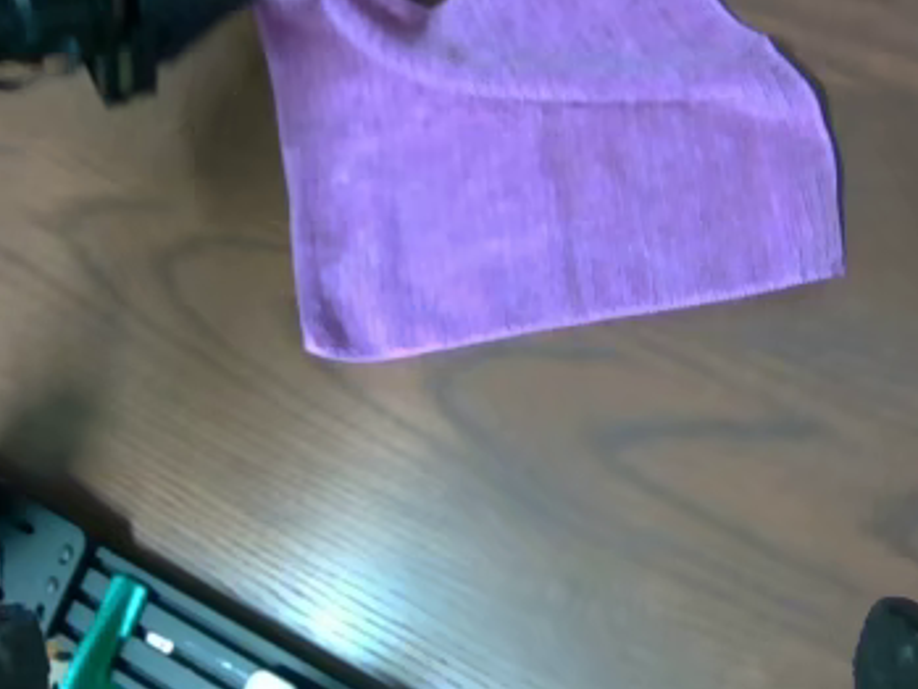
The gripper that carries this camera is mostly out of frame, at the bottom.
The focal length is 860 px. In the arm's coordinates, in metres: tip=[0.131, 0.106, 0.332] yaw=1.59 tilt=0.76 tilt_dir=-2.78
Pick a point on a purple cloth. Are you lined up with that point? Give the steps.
Purple cloth: pixel (561, 172)
Where the gripper would land if it went straight down: (659, 618)
Offset right in the picture ≈ -0.038 m
Offset up in the picture ≈ 0.239 m
Picture right, in the arm's axes = (cos(yaw), sin(yaw)) = (cos(1.59), sin(1.59)) = (-0.019, 1.000)
Picture up, in the arm's axes = (-sin(yaw), cos(yaw)) = (-1.000, -0.019)
Move = offset right * picture right + offset up * picture up = -0.038 * (-0.019, 1.000) + 0.239 * (-1.000, -0.019) = (-0.238, -0.043) m
New position = tip + move = (0.131, 0.106) + (-0.238, -0.043) = (-0.107, 0.063) m
Distance to move = sqrt((-0.238)^2 + (-0.043)^2) = 0.242 m
Lined up (within 0.02 m)? 0.242 >= 0.02, so no
